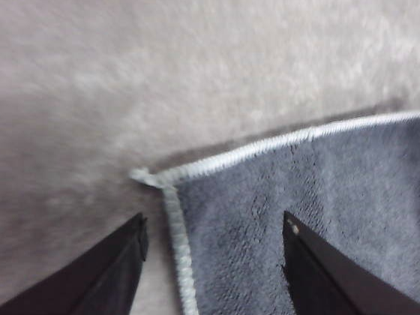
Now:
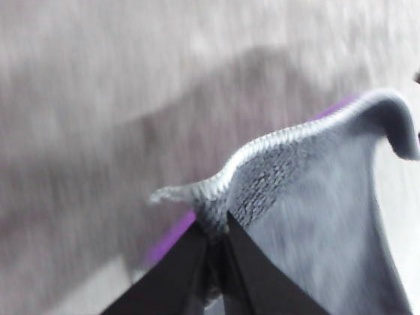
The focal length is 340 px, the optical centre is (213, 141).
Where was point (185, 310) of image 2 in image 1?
on the gripper
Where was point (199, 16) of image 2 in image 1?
[241, 120]
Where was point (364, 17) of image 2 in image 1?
[407, 91]
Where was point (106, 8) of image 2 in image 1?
[166, 127]
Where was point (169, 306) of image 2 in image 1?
on the gripper
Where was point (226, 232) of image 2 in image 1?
on the gripper
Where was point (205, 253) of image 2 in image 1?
on the gripper
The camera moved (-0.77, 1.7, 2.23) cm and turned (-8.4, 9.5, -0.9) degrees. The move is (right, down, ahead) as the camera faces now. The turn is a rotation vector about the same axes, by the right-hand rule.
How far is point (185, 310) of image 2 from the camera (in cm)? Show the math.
Same point in image 1: it moves with the camera, so can't triangulate
Depth by eye ≈ 7.1 cm
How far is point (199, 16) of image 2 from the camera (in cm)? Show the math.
Same point in image 1: (241, 120)
Lens distortion: small
Corrected for the turn = (241, 120) rotated by (8.4, -9.5, 0.9) degrees = (185, 69)
Shift in y = 69 − 16 = 53 px
Pixels from centre = 69 − 141 = -72 px
Depth = (focal length × move down − pixels from centre × move ahead) / shift = (340 × 1.7 − (-72) × 2.23) / 53 = (578 − (-160.56)) / 53 = 738.56 / 53 = 13.9 cm
